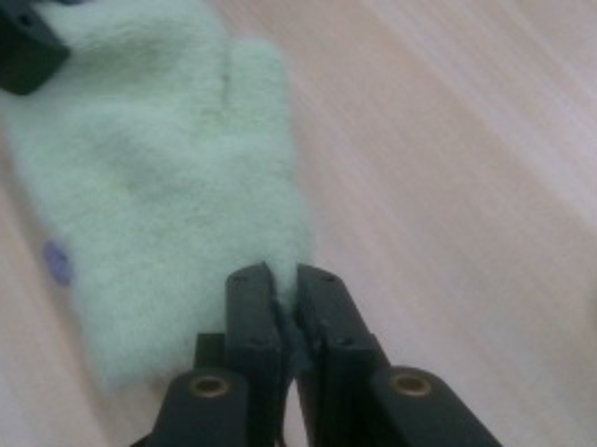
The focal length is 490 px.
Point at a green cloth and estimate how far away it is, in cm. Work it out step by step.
Pixel: (150, 141)
Edge pixels: (37, 210), (288, 131)
Span in pixels = √((288 - 37)² + (210 - 131)²) = 263 px
True span ≈ 6.7 cm
Depth = focal length × true span / span in pixels = 490 × 6.7 / 263 = 12.5 cm
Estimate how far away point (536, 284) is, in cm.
14.5
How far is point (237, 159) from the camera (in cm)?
12.1
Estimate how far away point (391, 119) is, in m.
0.168
